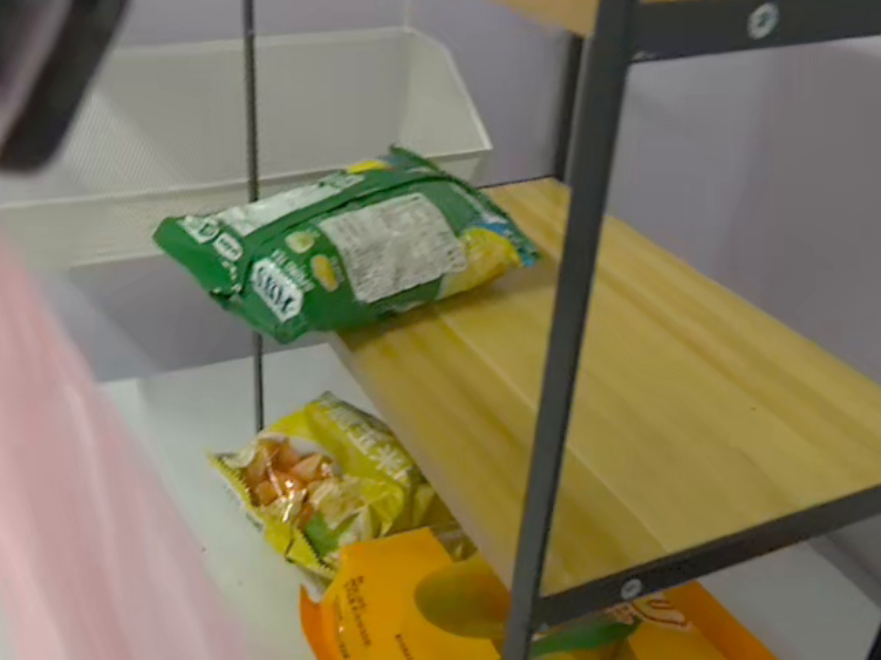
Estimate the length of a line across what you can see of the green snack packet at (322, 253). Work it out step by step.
Physical span ≈ 14.7 cm
Opposite edges: (206, 290), (492, 201)
Apparent span = √((492 − 206)² + (290 − 201)²) = 300 px
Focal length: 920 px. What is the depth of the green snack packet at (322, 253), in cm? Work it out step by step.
Distance from the camera = focal length × physical span ÷ apparent span = 920 × 14.7 ÷ 300 = 45.1 cm
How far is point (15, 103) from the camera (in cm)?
5.8
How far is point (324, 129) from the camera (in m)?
0.683
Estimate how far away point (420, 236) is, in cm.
43.6
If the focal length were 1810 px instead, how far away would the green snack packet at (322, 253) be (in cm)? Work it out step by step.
Distance from the camera = focal length × physical span ÷ apparent span = 1810 × 14.7 ÷ 300 = 88.7 cm
